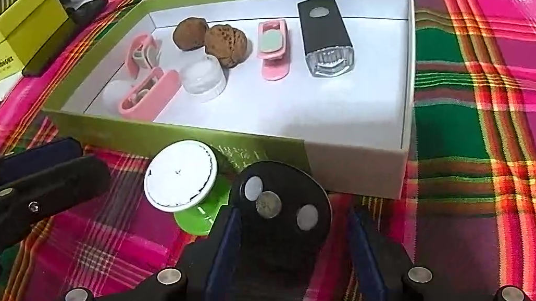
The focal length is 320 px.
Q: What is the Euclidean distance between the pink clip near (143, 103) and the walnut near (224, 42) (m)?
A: 0.065m
